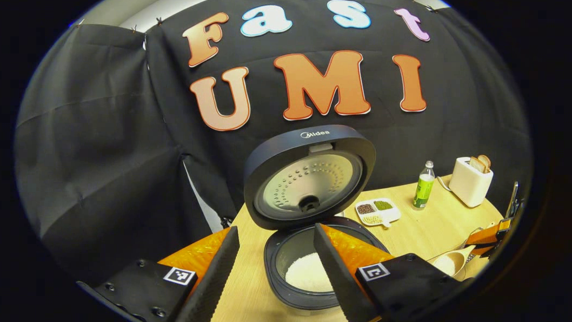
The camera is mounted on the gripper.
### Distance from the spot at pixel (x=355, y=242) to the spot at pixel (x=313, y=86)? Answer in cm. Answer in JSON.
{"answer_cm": 64.8}

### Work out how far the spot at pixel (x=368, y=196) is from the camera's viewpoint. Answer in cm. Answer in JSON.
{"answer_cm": 66.1}

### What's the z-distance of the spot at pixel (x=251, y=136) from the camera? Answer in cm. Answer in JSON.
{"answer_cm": 76.9}

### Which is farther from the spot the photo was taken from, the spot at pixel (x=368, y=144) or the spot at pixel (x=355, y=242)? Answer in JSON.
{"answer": "spot at pixel (x=368, y=144)"}

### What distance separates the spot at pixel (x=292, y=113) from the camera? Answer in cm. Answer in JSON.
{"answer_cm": 68.4}

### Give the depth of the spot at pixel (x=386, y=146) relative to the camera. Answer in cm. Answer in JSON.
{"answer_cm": 62.5}

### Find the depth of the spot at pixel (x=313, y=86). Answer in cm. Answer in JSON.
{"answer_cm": 61.7}

